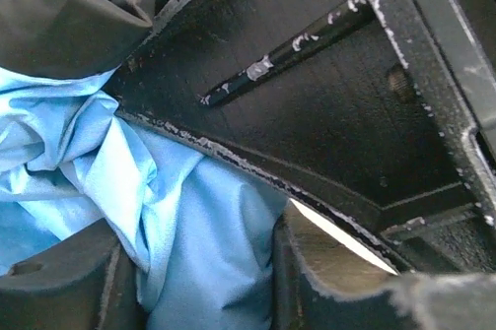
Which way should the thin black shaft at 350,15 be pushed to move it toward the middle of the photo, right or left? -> left
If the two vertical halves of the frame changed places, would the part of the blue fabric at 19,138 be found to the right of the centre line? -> yes
